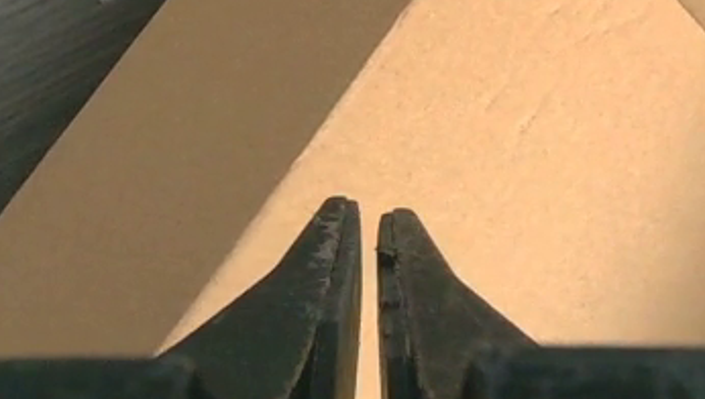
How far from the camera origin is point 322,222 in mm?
124

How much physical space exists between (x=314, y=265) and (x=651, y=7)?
7.11 inches

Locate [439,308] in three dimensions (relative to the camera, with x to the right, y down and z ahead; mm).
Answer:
(9, 11, 93)

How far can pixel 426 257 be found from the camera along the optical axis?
0.362 feet

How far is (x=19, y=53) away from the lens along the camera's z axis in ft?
0.783

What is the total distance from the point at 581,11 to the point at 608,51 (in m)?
0.016

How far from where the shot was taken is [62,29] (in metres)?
0.246

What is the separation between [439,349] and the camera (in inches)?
3.19

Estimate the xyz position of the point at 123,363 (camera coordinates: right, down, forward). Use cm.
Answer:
(-0.9, 0.6, 3.4)

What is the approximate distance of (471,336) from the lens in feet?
0.281

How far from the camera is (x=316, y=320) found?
0.297ft

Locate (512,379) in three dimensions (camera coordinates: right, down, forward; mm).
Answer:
(6, 7, 34)

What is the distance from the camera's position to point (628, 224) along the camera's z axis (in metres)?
0.268

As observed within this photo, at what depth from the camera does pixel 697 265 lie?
0.936 ft
